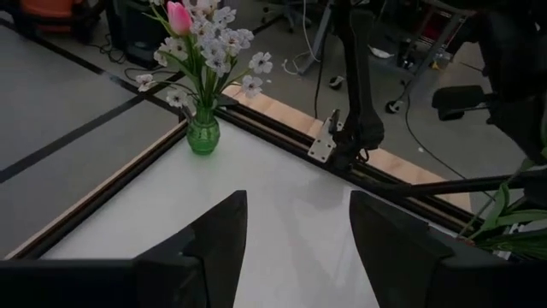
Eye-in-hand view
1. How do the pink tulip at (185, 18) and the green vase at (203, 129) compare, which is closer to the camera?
The pink tulip is nearer the lens.
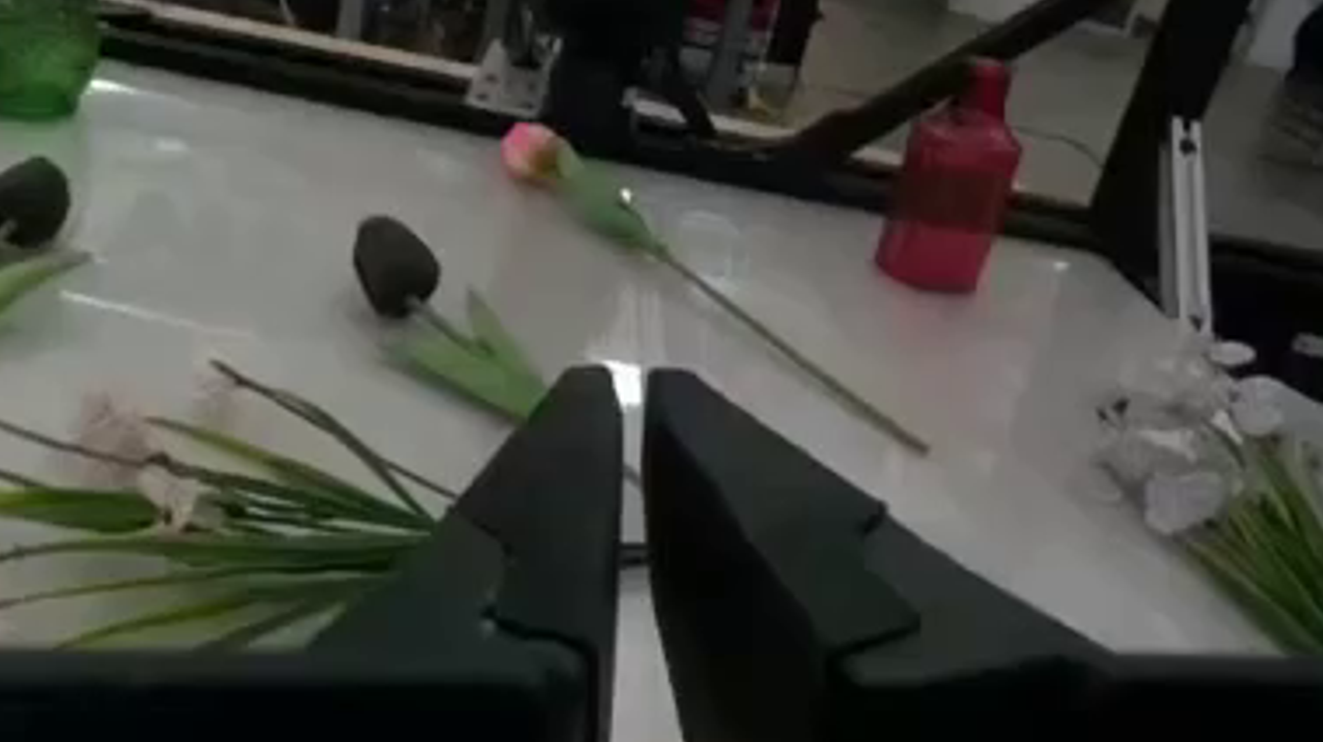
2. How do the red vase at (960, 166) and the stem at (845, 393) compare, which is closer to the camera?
The stem is nearer the lens.
